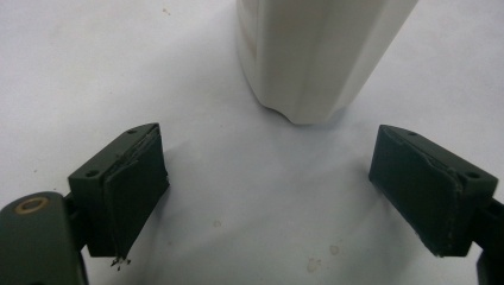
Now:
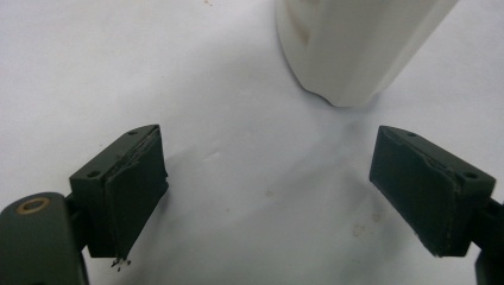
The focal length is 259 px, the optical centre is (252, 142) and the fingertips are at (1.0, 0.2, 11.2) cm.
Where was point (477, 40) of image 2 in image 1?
[452, 48]
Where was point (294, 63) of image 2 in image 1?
[249, 77]
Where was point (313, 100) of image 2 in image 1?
[271, 117]
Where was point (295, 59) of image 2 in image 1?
[250, 73]
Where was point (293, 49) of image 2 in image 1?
[246, 62]
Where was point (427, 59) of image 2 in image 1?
[398, 69]
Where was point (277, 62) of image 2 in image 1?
[235, 76]
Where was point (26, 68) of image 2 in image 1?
out of view
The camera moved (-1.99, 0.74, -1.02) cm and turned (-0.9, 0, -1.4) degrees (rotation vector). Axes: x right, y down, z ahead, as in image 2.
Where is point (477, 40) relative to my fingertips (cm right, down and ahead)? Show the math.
Same point in image 1: (452, 48)
Lens distortion: small
Without the rotation = (452, 48) rotated by (0.9, 0, 1.4) degrees = (455, 48)
Disparity in x = 455 − 477 = -22 px
Pixels from centre = 455 − 252 = 203 px
Depth = (focal length × move right − pixels from centre × move ahead) ÷ disparity = (259 × (-1.99) − 203 × (-1.02)) ÷ (-22) = (-515.41 − (-207.06)) ÷ (-22) = -308.35 ÷ (-22) = 14.0 cm
Right of the camera ≈ 12.3 cm
Down from the camera ≈ -5.6 cm
Offset = (right, down, depth) − fingertips = (12.3, -5.6, 14.0) − (1.0, 0.2, 11.2) = (11.3, -5.8, 2.8) cm
Between the fingers? no
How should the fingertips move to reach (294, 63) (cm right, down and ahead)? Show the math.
Same point in image 1: (249, 77)
Lens distortion: small
Without the rotation = (249, 77) rotated by (0.9, 0, 1.4) degrees = (251, 73)
Disparity in x = 251 − 294 = -43 px
Pixels from centre = 251 − 252 = -1 px
Depth = (focal length × move right − pixels from centre × move ahead) ÷ disparity = (259 × (-1.99) − (-1) × (-1.02)) ÷ (-43) = (-515.41 − 1.02) ÷ (-43) = -516.43 ÷ (-43) = 12.0 cm
Right of the camera = (x − centre x) × depth ÷ focal length = (294 − 252) × 12.0 ÷ 259 = 1.9 cm
Down from the camera = (y − centre y) × depth ÷ focal length = (63 − 142) × 12.0 ÷ 259 = -3.7 cm
Offset = (right, down, depth) − fingertips = (1.9, -3.7, 12.0) − (1.0, 0.2, 11.2) = (0.9, -3.9, 0.8) cm
Between the fingers? no
